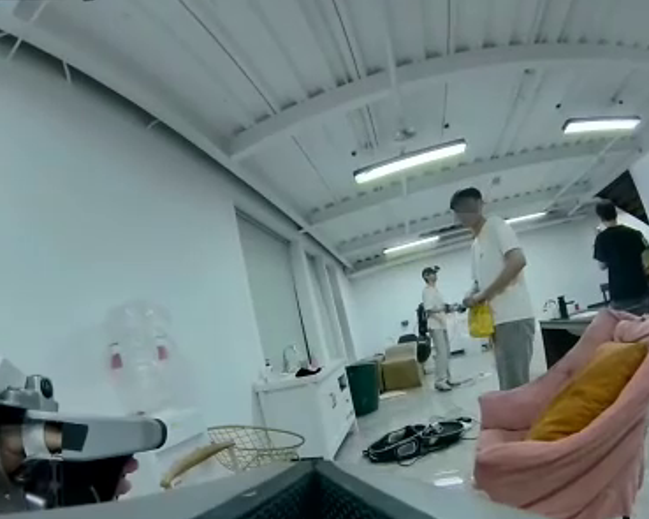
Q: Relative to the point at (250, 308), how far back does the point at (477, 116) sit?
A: That's about 0.50 m.
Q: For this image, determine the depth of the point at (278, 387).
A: The camera is 1.75 m from the point at (278, 387).
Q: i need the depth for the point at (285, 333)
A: Depth: 3.08 m.
